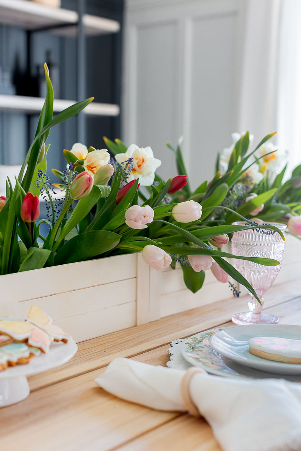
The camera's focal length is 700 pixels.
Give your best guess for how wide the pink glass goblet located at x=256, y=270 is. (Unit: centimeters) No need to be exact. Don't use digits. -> Eight centimetres
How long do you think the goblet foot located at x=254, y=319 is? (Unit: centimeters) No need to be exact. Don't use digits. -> Eight centimetres
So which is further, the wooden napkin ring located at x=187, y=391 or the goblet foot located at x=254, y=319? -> The goblet foot
